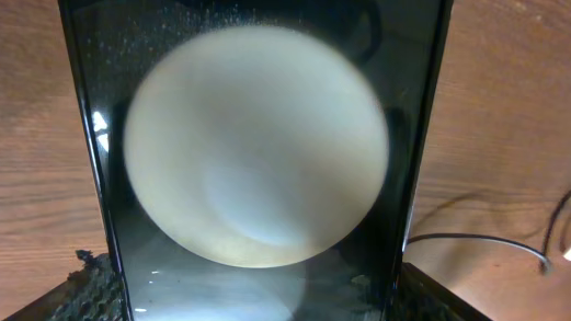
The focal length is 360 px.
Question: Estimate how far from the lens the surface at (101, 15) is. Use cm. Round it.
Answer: 6cm

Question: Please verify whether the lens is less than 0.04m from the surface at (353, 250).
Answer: nope

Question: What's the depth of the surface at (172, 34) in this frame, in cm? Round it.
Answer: 7cm

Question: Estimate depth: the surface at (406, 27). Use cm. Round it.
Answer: 7cm

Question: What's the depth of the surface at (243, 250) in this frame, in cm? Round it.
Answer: 9cm

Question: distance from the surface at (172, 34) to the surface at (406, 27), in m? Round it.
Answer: 0.05m

